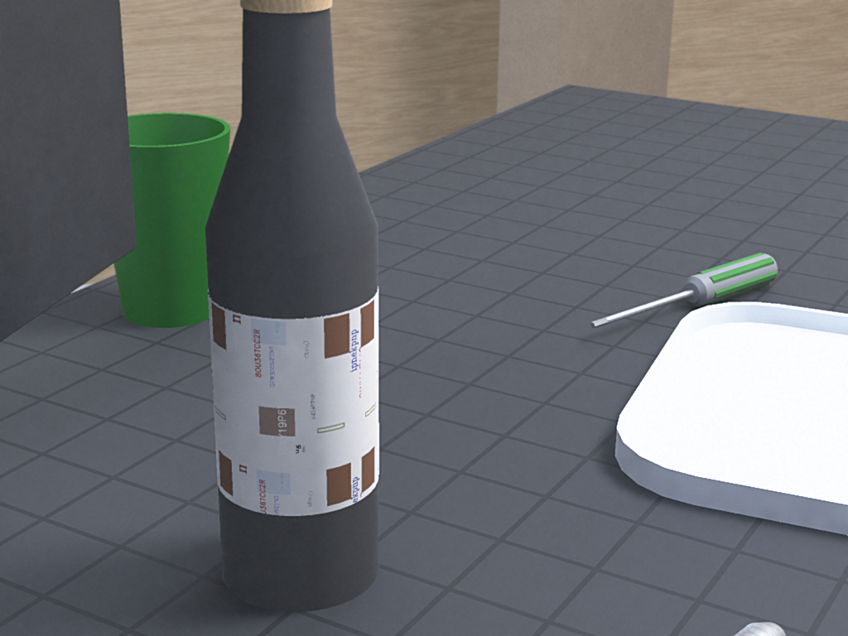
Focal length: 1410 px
**Question:** How far does the bottle at pixel (294, 328) lie from the point of view of this shot?
**Answer:** 0.472 m.

**Question:** what is distance of the cup at pixel (171, 216) to the camera
**Answer:** 0.737 m.

**Question:** How far is the screwdriver at pixel (713, 285) from where the picture was taken?
**Answer:** 0.798 m.

**Question:** depth from camera for the surface at (756, 270)
**Answer:** 0.821 m.

**Question:** Has the surface at (643, 72) got more than 6 m of space between it and the camera? (Y/N)
**Answer:** N.

**Question:** How far do you reckon the screwdriver at pixel (713, 285) is from the bottle at pixel (294, 328)?
**Answer:** 0.386 m.

